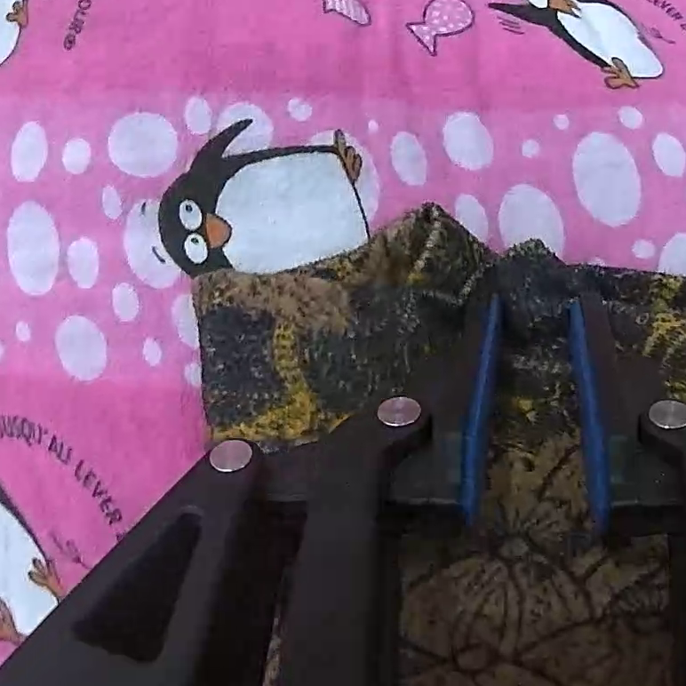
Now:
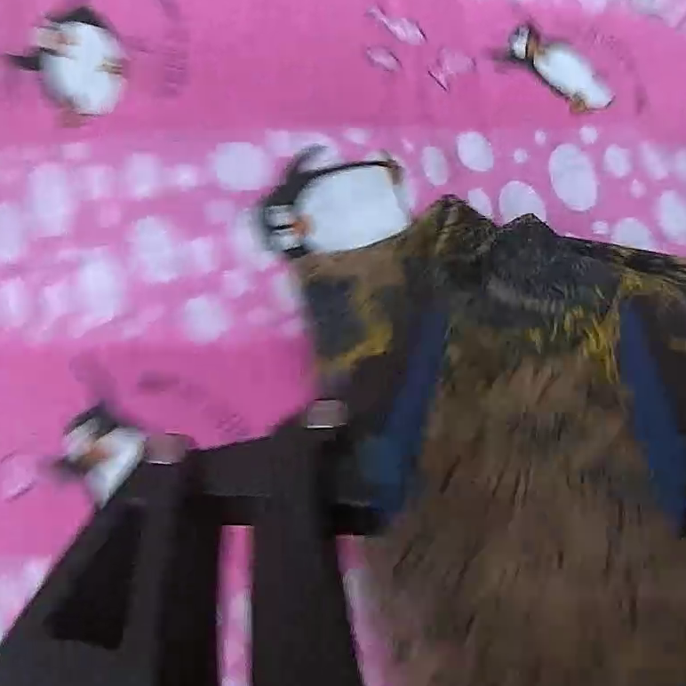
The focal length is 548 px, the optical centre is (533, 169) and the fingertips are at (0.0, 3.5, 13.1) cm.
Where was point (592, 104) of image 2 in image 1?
[637, 75]
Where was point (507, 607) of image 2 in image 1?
out of view
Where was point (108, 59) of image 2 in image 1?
[13, 6]
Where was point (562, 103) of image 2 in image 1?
[597, 73]
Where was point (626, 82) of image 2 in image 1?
[683, 49]
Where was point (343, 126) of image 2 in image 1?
[285, 96]
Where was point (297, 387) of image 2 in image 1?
[188, 456]
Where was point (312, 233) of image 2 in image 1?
[228, 242]
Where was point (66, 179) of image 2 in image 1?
out of view
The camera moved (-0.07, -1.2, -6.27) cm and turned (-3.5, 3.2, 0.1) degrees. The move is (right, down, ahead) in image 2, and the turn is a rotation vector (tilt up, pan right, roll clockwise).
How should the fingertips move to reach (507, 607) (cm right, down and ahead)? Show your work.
Match in image 1: out of view, so can't triangulate
Depth ≈ 11.1 cm
Right of the camera ≈ -0.7 cm
Down from the camera ≈ 11.6 cm
From the fingertips = (right, down, depth) - fingertips = (-0.7, 11.6, 11.1) - (0.0, 3.5, 13.1) = (-0.7, 8.1, -2.0) cm
Is that point where the fingertips would close? no
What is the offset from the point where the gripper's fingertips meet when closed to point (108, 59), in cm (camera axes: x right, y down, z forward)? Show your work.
Match in image 1: (13, 6)
Lens distortion: too large to triangulate
Depth ≈ 14.6 cm
Right of the camera ≈ -14.9 cm
Down from the camera ≈ -3.8 cm
From the fingertips = (right, down, depth) - fingertips = (-14.9, -3.8, 14.6) - (0.0, 3.5, 13.1) = (-14.9, -7.3, 1.5) cm
Is that point where the fingertips would close? no
